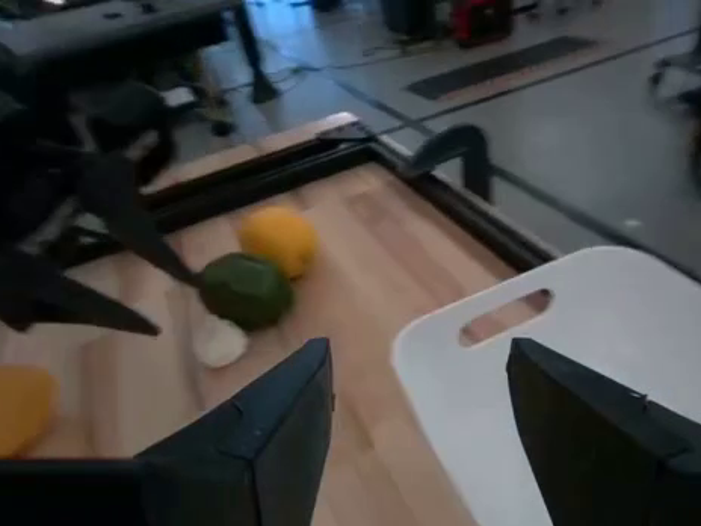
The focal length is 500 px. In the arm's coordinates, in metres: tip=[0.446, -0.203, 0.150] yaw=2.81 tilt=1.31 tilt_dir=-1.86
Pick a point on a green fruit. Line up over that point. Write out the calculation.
Green fruit: pixel (243, 286)
Where the gripper would land: below the picture
Error right in the picture ≈ -0.128 m
Error up in the picture ≈ 0.201 m
Picture right, in the arm's axes = (cos(yaw), sin(yaw)) = (cos(2.81), sin(2.81)) = (-0.946, 0.326)
Picture up, in the arm's axes = (-sin(yaw), cos(yaw)) = (-0.326, -0.946)
Move = error right × picture right + error up × picture up = -0.128 × (-0.946, 0.326) + 0.201 × (-0.326, -0.946) = (0.056, -0.232) m
New position = tip + move = (0.446, -0.203) + (0.056, -0.232) = (0.502, -0.435) m
Length of the move = √(0.056² + (-0.232)²) = 0.239 m
Lined up before the move (within 0.02 m)? 0.239 ≥ 0.02, so no
